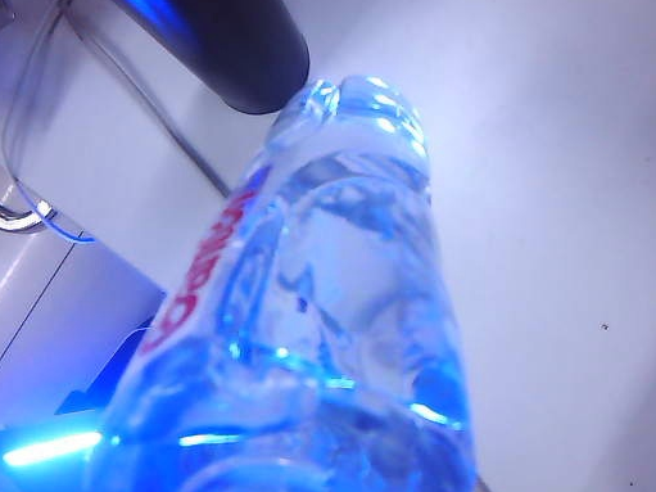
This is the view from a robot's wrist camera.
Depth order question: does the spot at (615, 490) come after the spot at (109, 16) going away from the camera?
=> No
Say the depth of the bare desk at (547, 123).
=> Roughly 34.6 centimeters
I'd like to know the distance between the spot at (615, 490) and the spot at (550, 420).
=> Roughly 5.0 centimeters
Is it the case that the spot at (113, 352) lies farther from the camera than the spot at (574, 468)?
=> Yes
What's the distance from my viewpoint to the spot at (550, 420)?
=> Roughly 33.4 centimeters
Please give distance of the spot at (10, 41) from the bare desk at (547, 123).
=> Roughly 37.0 centimeters
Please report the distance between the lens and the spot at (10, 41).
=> Roughly 42.0 centimeters
